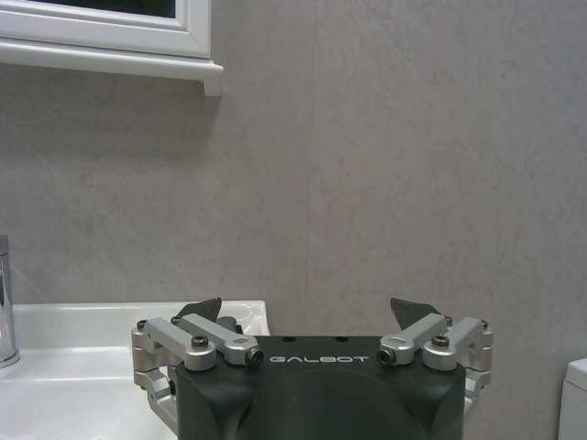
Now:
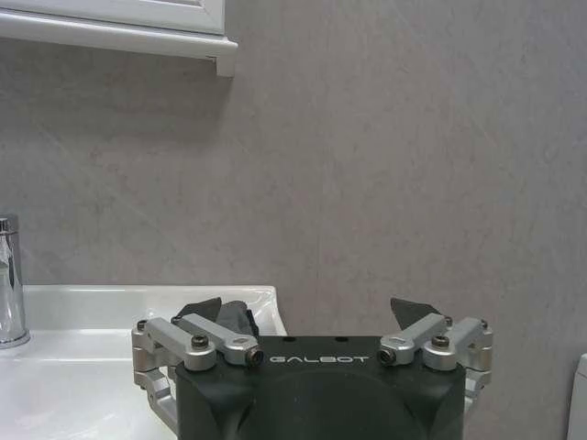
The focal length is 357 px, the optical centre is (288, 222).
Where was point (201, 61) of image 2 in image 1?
[189, 82]
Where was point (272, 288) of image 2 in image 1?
[262, 302]
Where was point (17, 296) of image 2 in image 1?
[7, 316]
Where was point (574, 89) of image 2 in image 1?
[554, 103]
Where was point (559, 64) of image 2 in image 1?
[538, 80]
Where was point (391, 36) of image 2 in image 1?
[374, 54]
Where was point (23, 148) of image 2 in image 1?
[14, 169]
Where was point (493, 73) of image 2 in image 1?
[475, 89]
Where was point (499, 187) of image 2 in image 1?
[484, 199]
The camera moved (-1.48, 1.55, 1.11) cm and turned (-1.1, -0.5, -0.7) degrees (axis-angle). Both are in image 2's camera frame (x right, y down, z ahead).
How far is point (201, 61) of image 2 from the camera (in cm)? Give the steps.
Match in image 1: (189, 82)
Lens distortion: small
Without the rotation = (189, 82) rotated by (1.1, 0.5, 0.7) degrees = (193, 73)
Disparity in y = 73 - 61 = 12 px
Pixels from centre = 73 - 222 = -149 px
Depth = (focal length * move down - pixels from centre * move ahead) / disparity = (357 * 1.55 - (-149) * 1.11) / 12 = (553.35 - (-165.39)) / 12 = 718.74 / 12 = 59.9 cm
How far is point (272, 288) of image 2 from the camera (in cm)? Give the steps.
Match in image 1: (262, 302)
Lens distortion: small
Without the rotation = (262, 302) rotated by (1.1, 0.5, 0.7) degrees = (264, 294)
Disparity in x = 264 - 272 = -8 px, too small to triangulate
Estimated depth: about 63.9 cm
